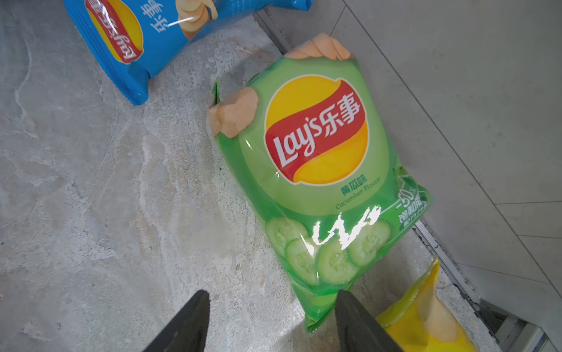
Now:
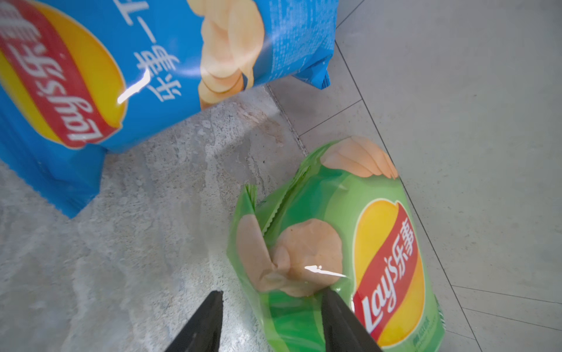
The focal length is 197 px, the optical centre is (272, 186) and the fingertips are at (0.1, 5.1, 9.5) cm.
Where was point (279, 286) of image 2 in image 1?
[218, 129]
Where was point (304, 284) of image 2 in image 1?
[230, 125]
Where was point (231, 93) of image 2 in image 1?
[201, 21]
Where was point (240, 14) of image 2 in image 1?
out of view
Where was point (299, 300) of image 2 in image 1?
[231, 137]
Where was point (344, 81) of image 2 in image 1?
out of view
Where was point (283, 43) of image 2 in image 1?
out of view
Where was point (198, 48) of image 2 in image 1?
out of view
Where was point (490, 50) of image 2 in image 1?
out of view
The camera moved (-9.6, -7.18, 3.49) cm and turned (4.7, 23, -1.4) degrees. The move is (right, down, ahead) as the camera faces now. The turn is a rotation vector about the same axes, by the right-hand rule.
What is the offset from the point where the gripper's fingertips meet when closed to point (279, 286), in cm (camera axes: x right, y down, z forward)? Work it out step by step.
Match in image 1: (218, 129)
Lens distortion: small
Corrected for the turn = (218, 129) rotated by (-4.7, -23, 1.4) degrees = (121, 133)
Shift in x = 121 − 279 = -158 px
Pixels from centre = 121 − 272 = -151 px
Depth = (focal length × move right − pixels from centre × move ahead) ÷ shift = (197 × (-9.6) − (-151) × 3.49) ÷ (-158) = (-1891.2 − (-526.99)) ÷ (-158) = -1364.21 ÷ (-158) = 8.6 cm
Right of the camera ≈ 0.3 cm
Down from the camera ≈ 4.1 cm
Offset = (right, down, depth) − fingertips = (0.3, 4.1, 8.6) − (0.1, 5.1, 9.5) = (0.2, -1.0, -0.9) cm
Would closing now pinch that exact spot? maybe
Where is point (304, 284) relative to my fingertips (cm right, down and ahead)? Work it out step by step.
Match in image 1: (230, 125)
Lens distortion: small
Corrected for the turn = (230, 125) rotated by (-4.7, -23, 1.4) degrees = (138, 131)
Shift in x = 138 − 304 = -166 px
Pixels from centre = 138 − 272 = -134 px
Depth = (focal length × move right − pixels from centre × move ahead) ÷ shift = (197 × (-9.6) − (-134) × 3.49) ÷ (-166) = (-1891.2 − (-467.66)) ÷ (-166) = -1423.54 ÷ (-166) = 8.6 cm
Right of the camera ≈ 1.4 cm
Down from the camera ≈ 4.0 cm
Offset = (right, down, depth) − fingertips = (1.4, 4.0, 8.6) − (0.1, 5.1, 9.5) = (1.3, -1.1, -0.9) cm
Would closing now pinch that exact spot? maybe
